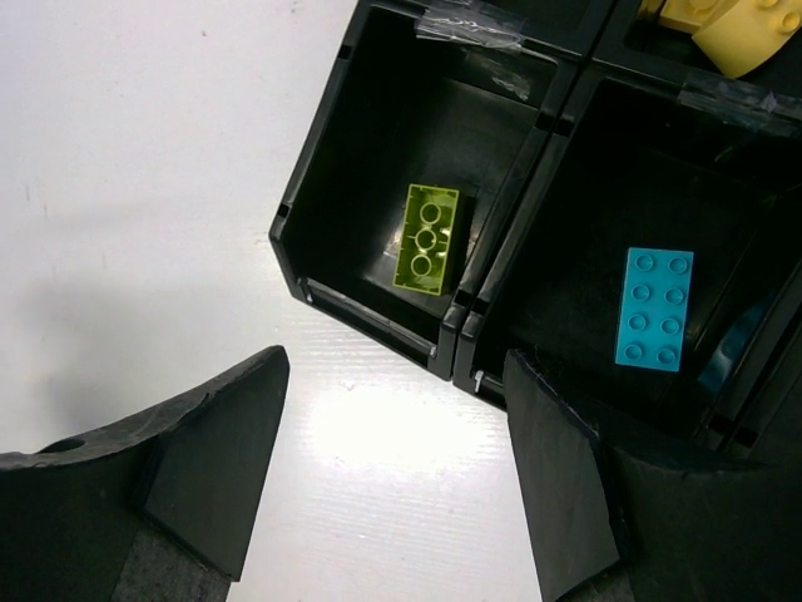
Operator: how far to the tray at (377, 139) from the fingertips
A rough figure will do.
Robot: 8 in.
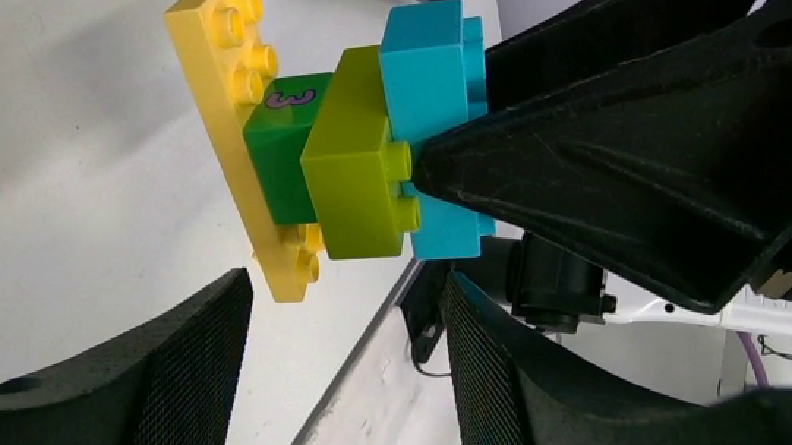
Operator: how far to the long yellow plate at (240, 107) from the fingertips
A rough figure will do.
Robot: 2 in.
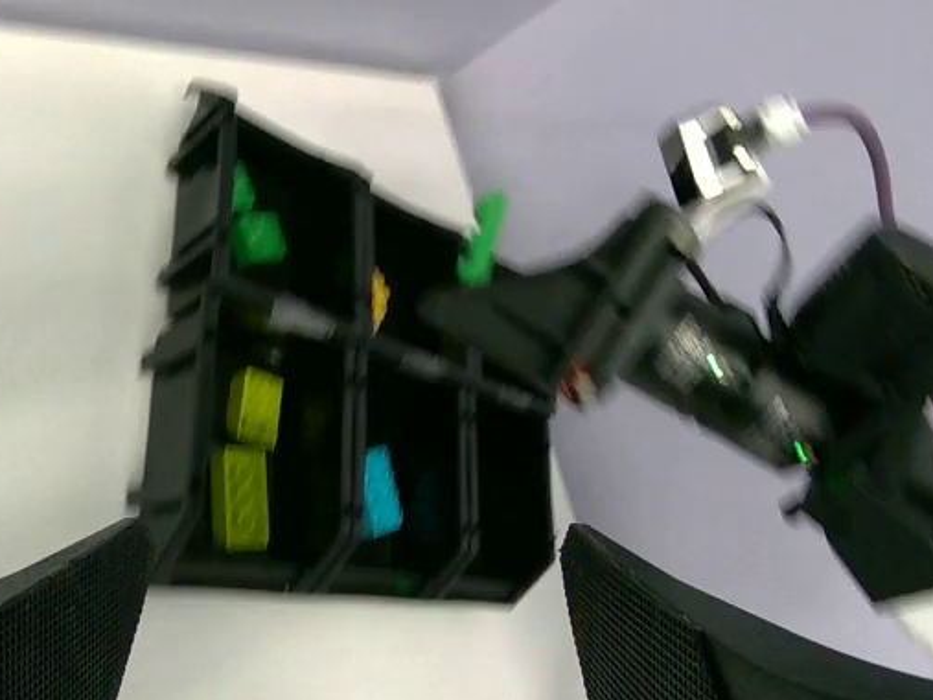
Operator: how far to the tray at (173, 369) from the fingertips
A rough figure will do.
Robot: 13 in.
